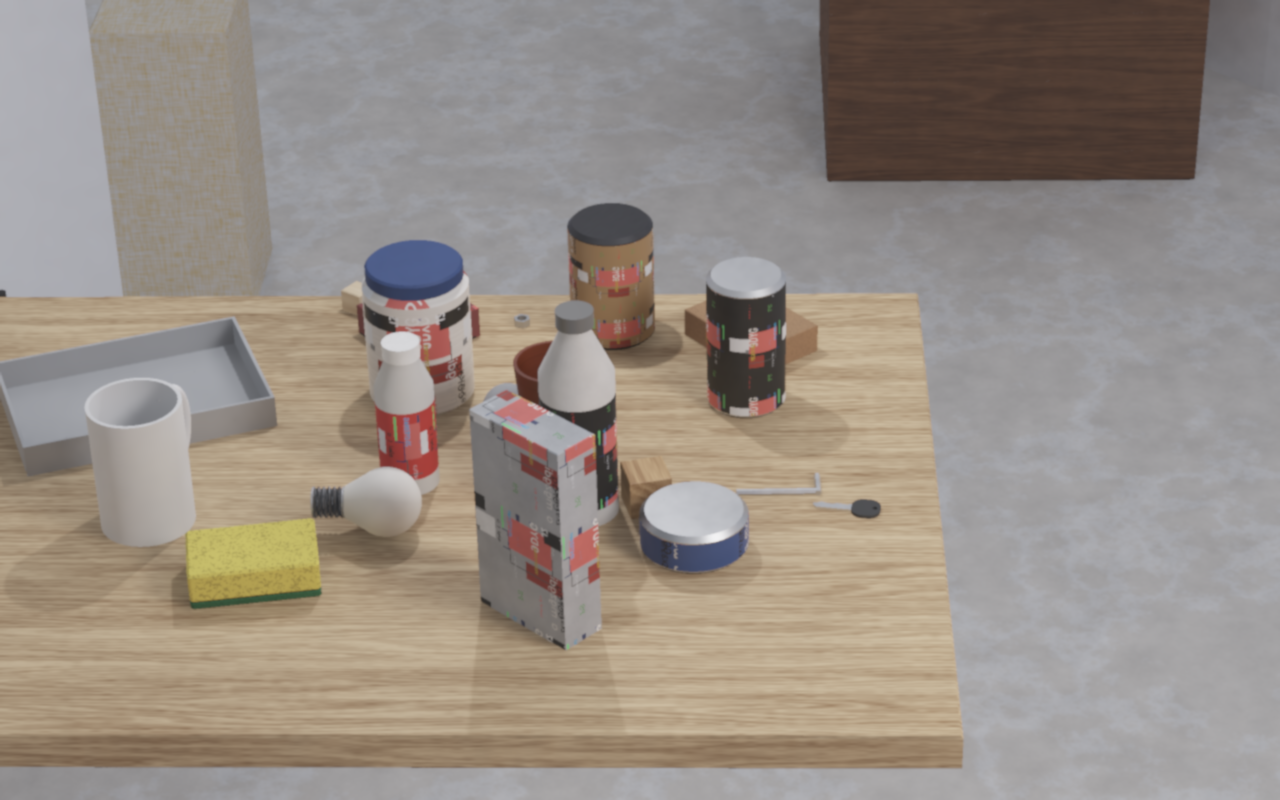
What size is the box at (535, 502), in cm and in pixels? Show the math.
Actual span ≈ 18.3 cm
Endpoints: (530, 402), (544, 637)
Span in pixels = √((544 − 530)² + (637 − 402)²) = 235 px
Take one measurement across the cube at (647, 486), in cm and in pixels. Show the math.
Actual span ≈ 4.0 cm
Endpoints: (621, 491), (671, 483)
Span in pixels = √((671 − 621)² + (491 − 483)²) = 51 px
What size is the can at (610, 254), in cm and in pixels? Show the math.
Actual span ≈ 12.6 cm
Endpoints: (609, 203), (612, 349)
Span in pixels = √((612 − 609)² + (349 − 203)²) = 146 px
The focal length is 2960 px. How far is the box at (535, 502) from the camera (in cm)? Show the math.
Depth = focal length × actual span / span in pixels = 2960 × 18.3 / 235 = 230.5 cm
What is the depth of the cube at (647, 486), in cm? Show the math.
Depth = focal length × actual span / span in pixels = 2960 × 4.0 / 51 = 232.2 cm
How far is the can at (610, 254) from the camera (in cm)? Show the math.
Depth = focal length × actual span / span in pixels = 2960 × 12.6 / 146 = 255.5 cm
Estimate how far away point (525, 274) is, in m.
4.623
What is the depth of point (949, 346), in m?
4.408
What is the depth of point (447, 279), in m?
2.428
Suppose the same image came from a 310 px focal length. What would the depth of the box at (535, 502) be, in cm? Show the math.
Depth = focal length × actual span / span in pixels = 310 × 18.3 / 235 = 24.1 cm
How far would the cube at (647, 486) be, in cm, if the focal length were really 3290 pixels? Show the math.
Depth = focal length × actual span / span in pixels = 3290 × 4.0 / 51 = 258.0 cm
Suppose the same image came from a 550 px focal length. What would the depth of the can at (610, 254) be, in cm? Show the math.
Depth = focal length × actual span / span in pixels = 550 × 12.6 / 146 = 47.5 cm
